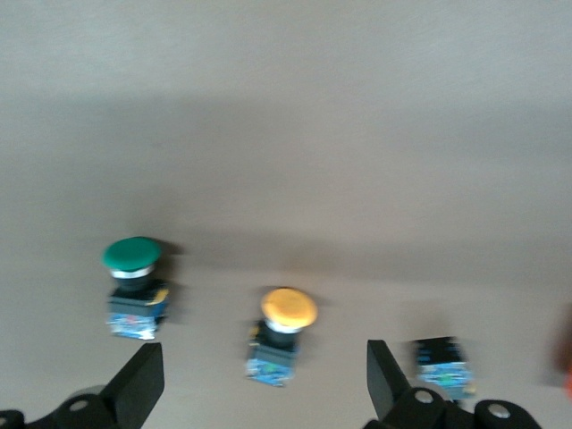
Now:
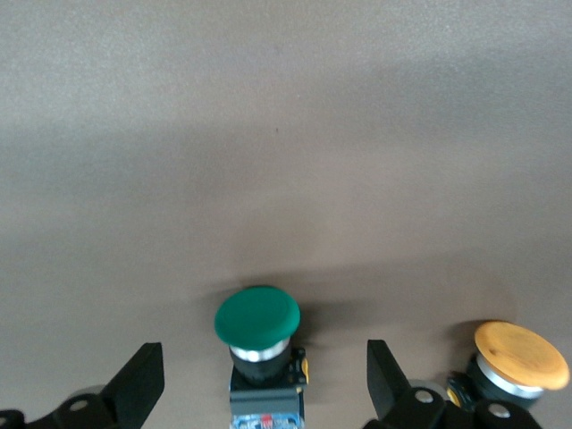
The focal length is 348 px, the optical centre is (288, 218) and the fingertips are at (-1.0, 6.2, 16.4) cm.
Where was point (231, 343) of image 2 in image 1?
[109, 267]
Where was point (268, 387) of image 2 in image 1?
[132, 297]
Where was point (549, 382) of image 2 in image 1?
[298, 323]
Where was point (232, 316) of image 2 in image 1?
[115, 252]
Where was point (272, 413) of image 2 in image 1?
[134, 315]
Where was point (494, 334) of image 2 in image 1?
[278, 295]
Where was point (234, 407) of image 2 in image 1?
[111, 307]
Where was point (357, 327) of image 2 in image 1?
[202, 276]
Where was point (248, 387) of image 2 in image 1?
[120, 295]
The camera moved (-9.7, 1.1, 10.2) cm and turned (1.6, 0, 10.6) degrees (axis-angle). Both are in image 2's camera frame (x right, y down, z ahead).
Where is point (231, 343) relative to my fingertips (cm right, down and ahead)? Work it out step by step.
Same point in image 1: (109, 267)
Lens distortion: small
With the camera's turn undone = (109, 267) rotated by (-1.6, 0, -10.6) degrees = (121, 309)
Disparity in x = 121 - 231 = -110 px
Pixels from centre = 121 - 288 = -167 px
Depth = (focal length · move right - pixels from centre · move ahead) / disparity = (348 · (-9.7) - (-167) · 10.2) / (-110) = (-3375.6 - (-1703.4)) / (-110) = -1672.2 / (-110) = 15.2 cm
Right of the camera = (x - centre x) · depth / focal length = (231 - 288) · 15.2 / 348 = -2.5 cm
Down from the camera = (y - centre y) · depth / focal length = (343 - 218) · 15.2 / 348 = 5.5 cm
From the fingertips = (right, down, depth) - fingertips = (-2.5, 5.5, 15.2) - (-1.0, 6.2, 16.4) = (-1.5, -0.7, -1.2) cm
Between the fingers? yes
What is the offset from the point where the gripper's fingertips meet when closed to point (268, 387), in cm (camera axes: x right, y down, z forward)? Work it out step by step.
Same point in image 1: (132, 297)
Lens distortion: small
With the camera's turn undone = (132, 297) rotated by (-1.6, 0, -10.6) degrees = (149, 335)
Disparity in x = 149 - 268 = -119 px
Pixels from centre = 149 - 288 = -139 px
Depth = (focal length · move right - pixels from centre · move ahead) / disparity = (348 · (-9.7) - (-139) · 10.2) / (-119) = (-3375.6 - (-1417.8)) / (-119) = -1957.8 / (-119) = 16.5 cm
Right of the camera = (x - centre x) · depth / focal length = (268 - 288) · 16.5 / 348 = -0.9 cm
Down from the camera = (y - centre y) · depth / focal length = (387 - 218) · 16.5 / 348 = 8.0 cm
From the fingertips = (right, down, depth) - fingertips = (-0.9, 8.0, 16.5) - (-1.0, 6.2, 16.4) = (0.1, 1.8, 0.1) cm
Between the fingers? no
